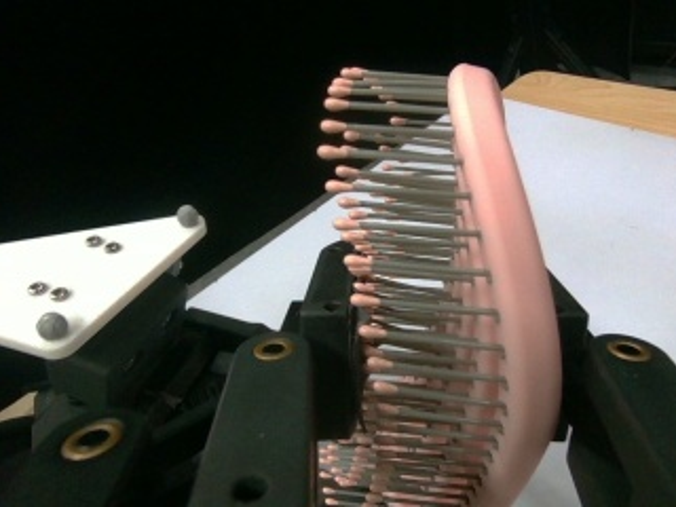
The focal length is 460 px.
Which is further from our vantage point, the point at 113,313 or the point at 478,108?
the point at 113,313

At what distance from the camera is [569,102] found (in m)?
0.491

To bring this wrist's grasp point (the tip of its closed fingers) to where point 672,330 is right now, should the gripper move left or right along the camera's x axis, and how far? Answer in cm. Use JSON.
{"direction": "right", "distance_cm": 18.3}

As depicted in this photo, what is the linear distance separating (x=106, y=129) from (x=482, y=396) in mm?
1081

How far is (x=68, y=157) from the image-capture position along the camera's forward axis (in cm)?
96.9

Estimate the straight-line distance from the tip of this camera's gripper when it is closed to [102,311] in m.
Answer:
0.081

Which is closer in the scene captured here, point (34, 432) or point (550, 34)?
point (34, 432)

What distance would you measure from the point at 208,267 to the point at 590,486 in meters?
1.275

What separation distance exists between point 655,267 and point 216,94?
3.324 ft

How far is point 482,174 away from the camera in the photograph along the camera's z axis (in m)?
0.067

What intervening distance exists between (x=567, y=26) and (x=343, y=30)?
2.204 ft

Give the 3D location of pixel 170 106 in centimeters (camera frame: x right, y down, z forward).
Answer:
(-36.7, -32.4, 104.5)

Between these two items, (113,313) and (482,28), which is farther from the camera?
(482,28)

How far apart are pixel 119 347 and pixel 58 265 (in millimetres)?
29

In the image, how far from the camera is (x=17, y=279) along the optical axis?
13.3 centimetres

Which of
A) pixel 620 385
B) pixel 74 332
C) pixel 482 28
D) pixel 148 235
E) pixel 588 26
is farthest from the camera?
pixel 482 28

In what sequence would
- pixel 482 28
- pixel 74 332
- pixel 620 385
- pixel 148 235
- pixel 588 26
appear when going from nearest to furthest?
pixel 620 385
pixel 74 332
pixel 148 235
pixel 588 26
pixel 482 28

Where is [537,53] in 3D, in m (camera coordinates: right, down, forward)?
(0.618, -0.618, 1.366)

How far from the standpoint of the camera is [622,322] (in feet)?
0.902

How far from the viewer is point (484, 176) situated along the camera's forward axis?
0.067 m

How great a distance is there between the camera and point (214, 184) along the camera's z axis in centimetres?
118.2

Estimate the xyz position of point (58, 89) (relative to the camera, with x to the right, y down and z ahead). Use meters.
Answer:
(-0.528, -0.311, 0.914)

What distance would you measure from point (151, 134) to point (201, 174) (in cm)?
15.0

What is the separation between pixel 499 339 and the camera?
0.066 meters

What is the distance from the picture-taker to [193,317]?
192mm

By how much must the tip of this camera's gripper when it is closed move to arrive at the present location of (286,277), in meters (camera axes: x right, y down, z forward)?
(-0.066, 0.016, 0.327)

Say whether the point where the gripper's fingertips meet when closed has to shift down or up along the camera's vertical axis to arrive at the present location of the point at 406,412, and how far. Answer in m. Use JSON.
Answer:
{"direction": "down", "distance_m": 0.022}
